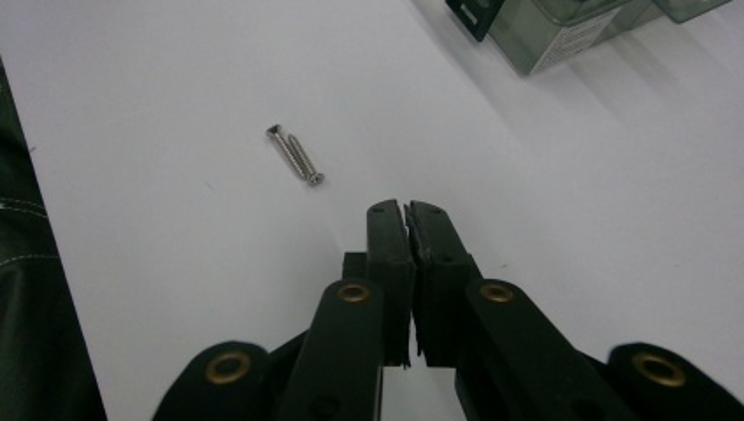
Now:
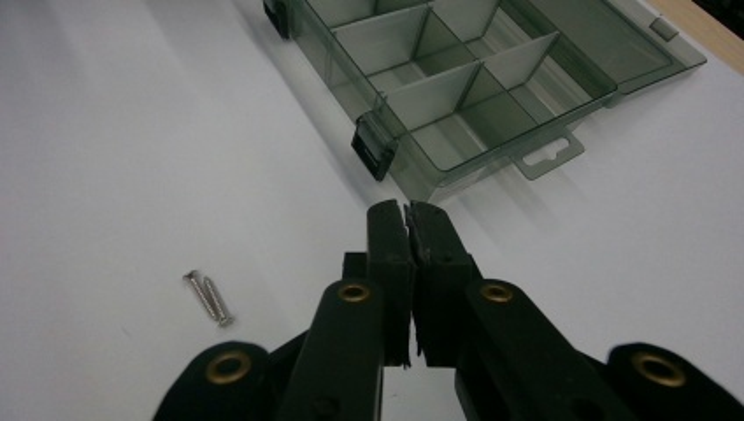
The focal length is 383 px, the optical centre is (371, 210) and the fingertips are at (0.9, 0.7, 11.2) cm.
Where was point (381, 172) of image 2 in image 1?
[481, 31]
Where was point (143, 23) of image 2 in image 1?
out of view
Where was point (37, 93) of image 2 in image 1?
out of view
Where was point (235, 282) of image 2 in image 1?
[322, 141]
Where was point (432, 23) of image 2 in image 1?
out of view
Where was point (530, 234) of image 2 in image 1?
[656, 107]
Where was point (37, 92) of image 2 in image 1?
out of view
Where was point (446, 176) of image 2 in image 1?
[574, 14]
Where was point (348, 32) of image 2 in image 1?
out of view
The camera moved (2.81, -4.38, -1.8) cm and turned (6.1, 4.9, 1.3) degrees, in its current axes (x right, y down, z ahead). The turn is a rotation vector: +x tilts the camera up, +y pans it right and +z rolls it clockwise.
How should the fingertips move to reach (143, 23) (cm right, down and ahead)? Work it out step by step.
In image 1: out of view, so can't triangulate
Depth by eye ≈ 23.6 cm
Right of the camera ≈ -14.2 cm
Down from the camera ≈ -11.6 cm
From the fingertips = (right, down, depth) - fingertips = (-14.2, -11.6, 23.6) - (0.9, 0.7, 11.2) = (-15.1, -12.3, 12.4) cm
Would the fingertips close on that exact spot? no
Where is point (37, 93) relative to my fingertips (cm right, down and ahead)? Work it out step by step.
In image 1: out of view, so can't triangulate
Depth by eye ≈ 20.3 cm
Right of the camera ≈ -17.9 cm
Down from the camera ≈ -6.2 cm
From the fingertips = (right, down, depth) - fingertips = (-17.9, -6.2, 20.3) - (0.9, 0.7, 11.2) = (-18.8, -6.9, 9.1) cm
Would the fingertips close on that exact spot? no
